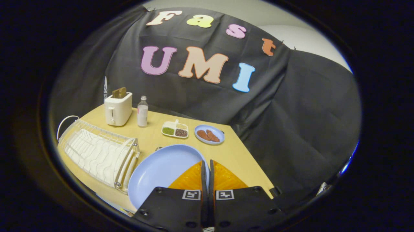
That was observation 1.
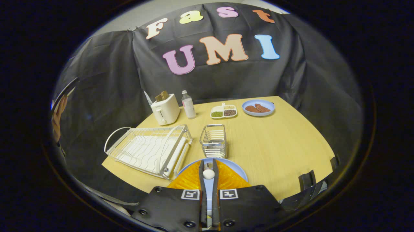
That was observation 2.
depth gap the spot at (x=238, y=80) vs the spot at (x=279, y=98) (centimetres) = 13.1
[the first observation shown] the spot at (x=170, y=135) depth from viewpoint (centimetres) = 52.4
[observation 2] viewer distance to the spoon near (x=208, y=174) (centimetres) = 10.6
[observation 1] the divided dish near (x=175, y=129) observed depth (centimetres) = 58.2
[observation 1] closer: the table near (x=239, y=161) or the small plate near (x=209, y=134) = table
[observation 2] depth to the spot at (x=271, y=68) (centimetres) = 63.4
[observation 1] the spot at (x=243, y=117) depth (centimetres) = 96.9
